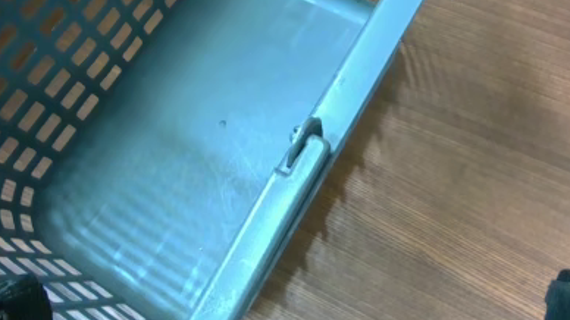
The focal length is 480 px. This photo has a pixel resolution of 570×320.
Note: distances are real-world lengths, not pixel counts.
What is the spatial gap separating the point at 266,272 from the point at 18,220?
0.334 metres

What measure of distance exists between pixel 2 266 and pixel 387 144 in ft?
1.120

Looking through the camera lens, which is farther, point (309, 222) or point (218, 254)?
point (309, 222)

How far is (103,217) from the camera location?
44.7cm

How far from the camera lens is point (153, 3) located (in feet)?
1.531

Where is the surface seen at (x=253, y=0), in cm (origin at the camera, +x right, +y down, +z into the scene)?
(-3.3, -16.9, 49.9)

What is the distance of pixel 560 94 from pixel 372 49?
36.8cm

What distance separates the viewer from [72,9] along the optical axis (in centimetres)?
39.3

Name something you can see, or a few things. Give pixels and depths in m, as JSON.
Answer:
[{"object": "basket", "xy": [313, 146], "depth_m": 0.175}]

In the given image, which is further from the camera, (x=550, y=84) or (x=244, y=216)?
(x=550, y=84)

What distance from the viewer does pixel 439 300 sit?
0.424 metres

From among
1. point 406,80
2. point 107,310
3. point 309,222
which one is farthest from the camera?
point 406,80

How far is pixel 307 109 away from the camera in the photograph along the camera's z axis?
0.456m

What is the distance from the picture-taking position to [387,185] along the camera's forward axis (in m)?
0.462

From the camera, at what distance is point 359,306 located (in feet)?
1.416

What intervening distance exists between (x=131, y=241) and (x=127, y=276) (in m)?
0.031

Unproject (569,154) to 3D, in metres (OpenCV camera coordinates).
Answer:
(0.274, -0.005, 0.449)

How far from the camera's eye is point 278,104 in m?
0.462
